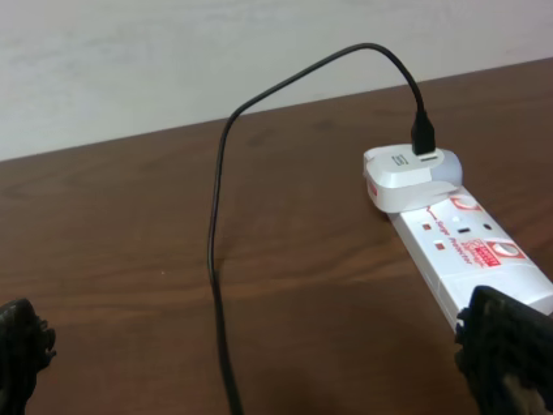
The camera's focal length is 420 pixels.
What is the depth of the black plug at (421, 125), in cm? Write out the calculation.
Actual size ≈ 3.4 cm
Edge pixels: (420, 110), (424, 153)
Size in the image = sqrt((424 - 420)^2 + (153 - 110)^2) = 43 px
Distance = focal length * actual size / size in the image = 420 * 3.4 / 43 = 33.2 cm
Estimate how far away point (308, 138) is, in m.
0.514
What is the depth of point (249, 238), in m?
0.380
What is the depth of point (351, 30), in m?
0.560
